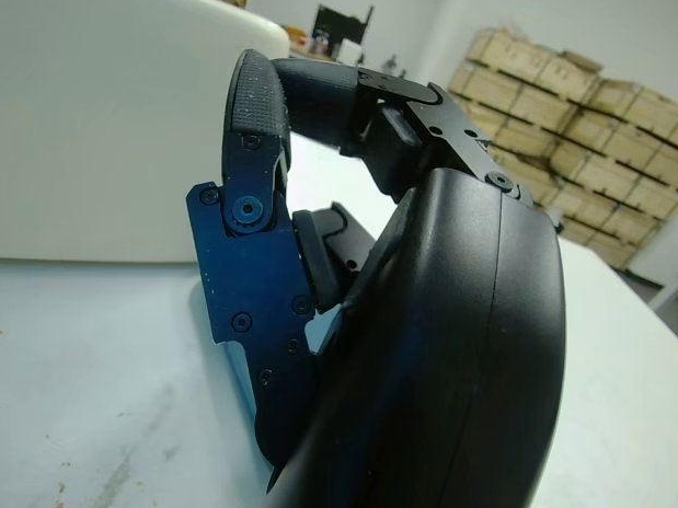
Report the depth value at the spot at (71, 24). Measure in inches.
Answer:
Roughly 5.2 in.
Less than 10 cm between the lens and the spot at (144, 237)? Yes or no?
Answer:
No
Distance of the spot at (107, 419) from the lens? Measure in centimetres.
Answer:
The spot at (107, 419) sits about 14.3 cm away.
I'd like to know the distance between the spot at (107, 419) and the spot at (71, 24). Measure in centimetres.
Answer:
Best guess: 17.2 cm.
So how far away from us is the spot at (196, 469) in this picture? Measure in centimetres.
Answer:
The camera is 14.2 cm from the spot at (196, 469).
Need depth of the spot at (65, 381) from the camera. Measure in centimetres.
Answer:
Approximately 14.8 cm.
